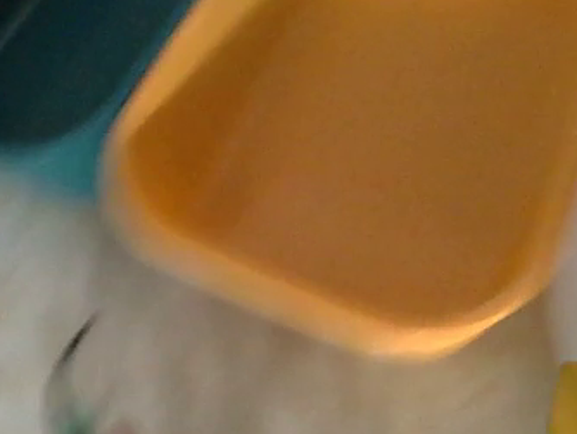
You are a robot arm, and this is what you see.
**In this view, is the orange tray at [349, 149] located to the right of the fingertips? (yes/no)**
Yes.

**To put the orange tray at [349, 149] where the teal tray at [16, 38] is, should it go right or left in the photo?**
Left.

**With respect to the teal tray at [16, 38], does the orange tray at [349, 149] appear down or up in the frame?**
Down.

